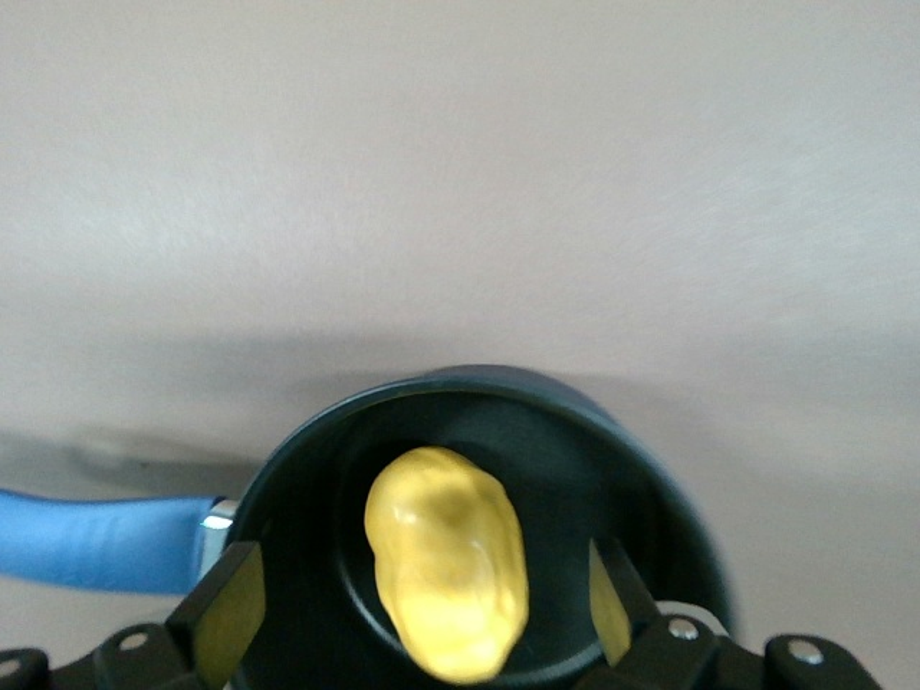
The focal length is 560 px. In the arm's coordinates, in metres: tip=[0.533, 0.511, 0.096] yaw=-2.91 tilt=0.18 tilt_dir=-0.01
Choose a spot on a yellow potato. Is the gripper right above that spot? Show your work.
Yellow potato: pixel (444, 561)
Spot straight below the gripper: (458, 490)
Offset right in the picture ≈ -0.004 m
Offset up in the picture ≈ -0.024 m
Picture right, in the arm's axes = (cos(yaw), sin(yaw)) = (cos(-2.91), sin(-2.91)) = (-0.973, -0.230)
Picture up, in the arm's axes = (-sin(yaw), cos(yaw)) = (0.230, -0.973)
Move = offset right × picture right + offset up × picture up = -0.004 × (-0.973, -0.230) + (-0.024) × (0.230, -0.973) = (-0.002, 0.024) m
Goal = tip + move = (0.533, 0.511) + (-0.002, 0.024) = (0.531, 0.535) m
Distance to move = √((-0.002)² + 0.024²) = 0.024 m
Lined up (within 0.02 m)? 0.024 ≥ 0.02, so no
